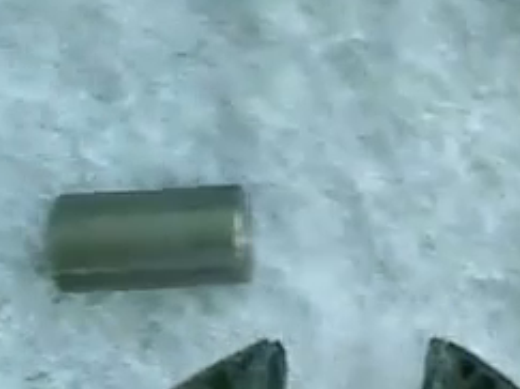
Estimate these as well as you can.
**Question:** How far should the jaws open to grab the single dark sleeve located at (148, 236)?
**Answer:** 1.7 cm

